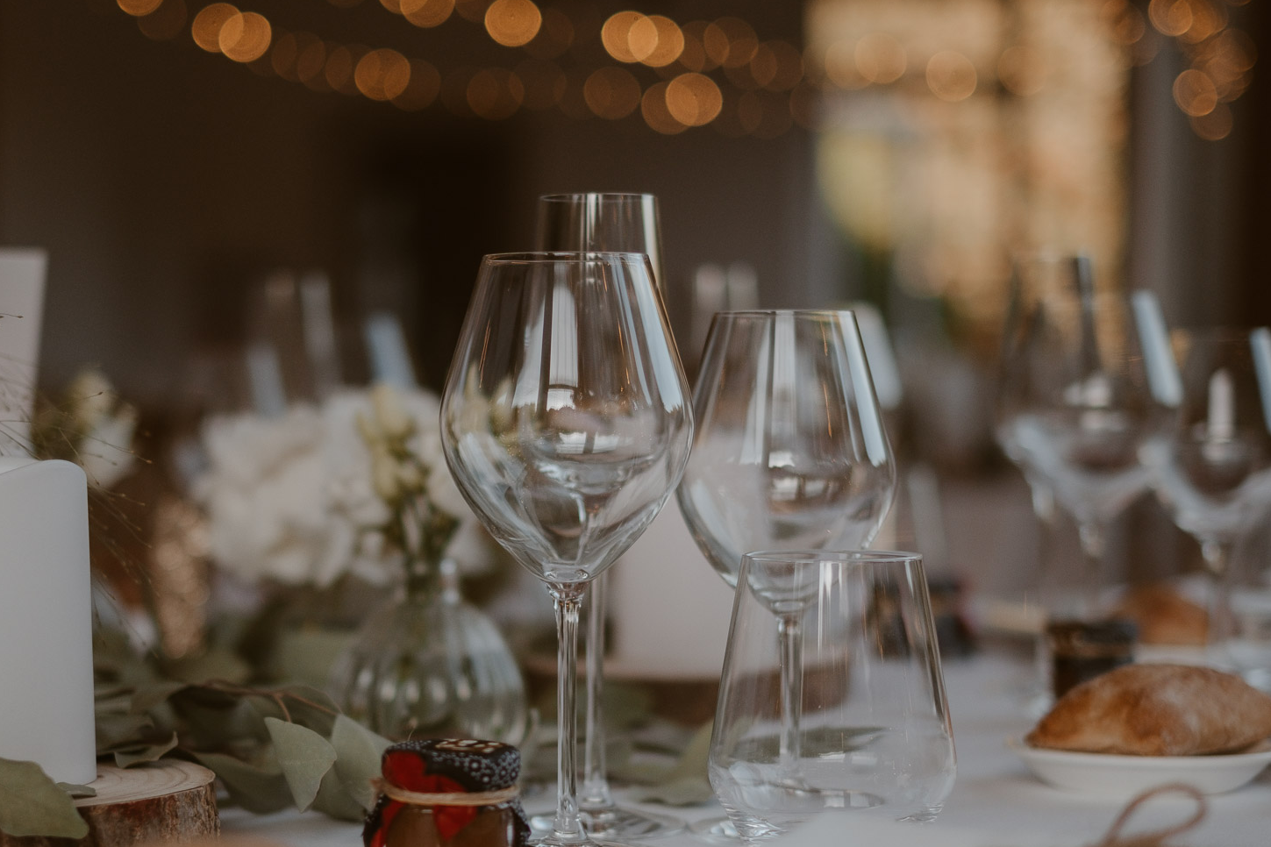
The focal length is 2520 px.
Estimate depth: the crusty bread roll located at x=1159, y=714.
About 104.8 centimetres

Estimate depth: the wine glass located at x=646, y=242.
About 101.7 centimetres

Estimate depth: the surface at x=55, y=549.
About 90.4 centimetres

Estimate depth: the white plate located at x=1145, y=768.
About 103.9 centimetres

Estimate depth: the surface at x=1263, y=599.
About 124.1 centimetres

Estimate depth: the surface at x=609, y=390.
About 90.7 centimetres

